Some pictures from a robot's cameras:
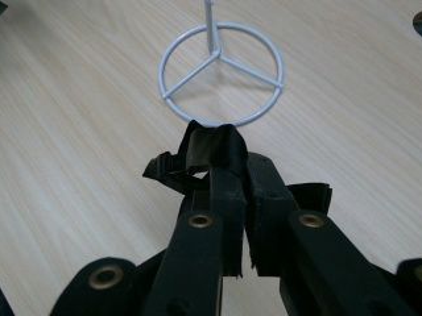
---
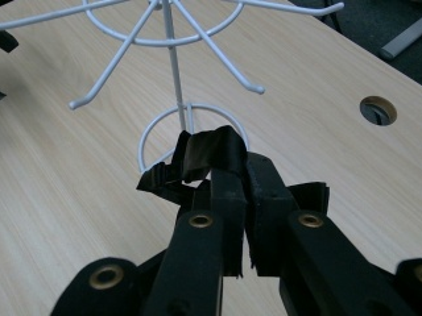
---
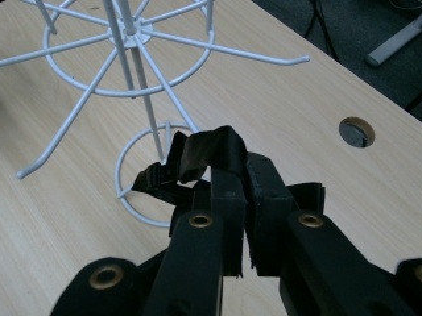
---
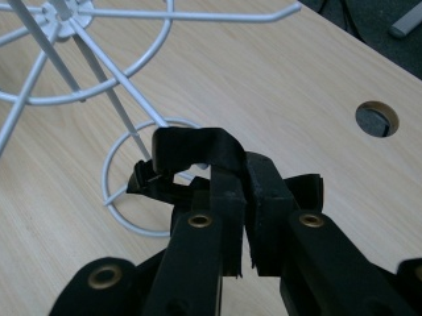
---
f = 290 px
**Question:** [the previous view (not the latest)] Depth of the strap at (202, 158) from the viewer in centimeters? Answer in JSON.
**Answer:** {"value_cm": 12.1}

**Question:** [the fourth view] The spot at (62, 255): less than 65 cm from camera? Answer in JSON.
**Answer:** {"value": true}

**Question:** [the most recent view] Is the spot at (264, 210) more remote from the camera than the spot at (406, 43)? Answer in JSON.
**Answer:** {"value": false}

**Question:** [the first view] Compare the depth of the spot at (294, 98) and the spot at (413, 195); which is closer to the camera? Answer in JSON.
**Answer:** {"value": "spot at (413, 195)"}

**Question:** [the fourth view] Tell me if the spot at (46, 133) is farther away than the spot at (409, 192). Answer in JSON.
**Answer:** {"value": true}

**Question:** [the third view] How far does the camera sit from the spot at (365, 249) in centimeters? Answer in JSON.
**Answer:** {"value_cm": 32.4}

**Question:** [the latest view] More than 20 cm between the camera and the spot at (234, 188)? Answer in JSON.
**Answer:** {"value": false}

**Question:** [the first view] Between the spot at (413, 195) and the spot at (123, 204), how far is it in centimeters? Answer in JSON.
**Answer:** {"value_cm": 26.8}

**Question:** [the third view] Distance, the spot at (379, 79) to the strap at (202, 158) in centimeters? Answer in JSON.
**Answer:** {"value_cm": 154.6}

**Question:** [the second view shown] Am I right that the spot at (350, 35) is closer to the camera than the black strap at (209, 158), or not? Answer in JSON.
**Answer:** {"value": false}

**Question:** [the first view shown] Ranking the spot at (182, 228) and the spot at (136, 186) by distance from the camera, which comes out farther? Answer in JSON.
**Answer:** {"value": "spot at (136, 186)"}

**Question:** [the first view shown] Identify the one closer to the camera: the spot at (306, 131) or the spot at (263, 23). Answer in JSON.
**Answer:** {"value": "spot at (306, 131)"}

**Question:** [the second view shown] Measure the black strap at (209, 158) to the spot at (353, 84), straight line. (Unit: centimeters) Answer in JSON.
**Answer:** {"value_cm": 37.3}

